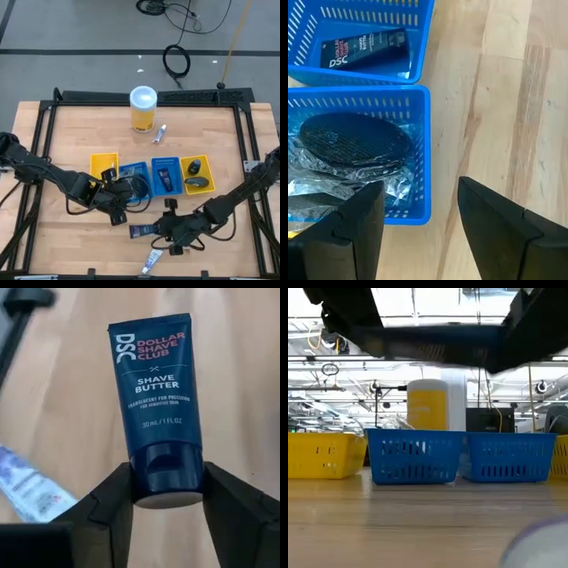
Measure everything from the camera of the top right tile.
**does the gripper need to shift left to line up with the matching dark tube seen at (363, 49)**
yep

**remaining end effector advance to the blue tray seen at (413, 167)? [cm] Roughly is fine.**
About 9 centimeters along the axis.

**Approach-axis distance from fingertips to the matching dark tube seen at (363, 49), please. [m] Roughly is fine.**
Close to 0.19 meters.

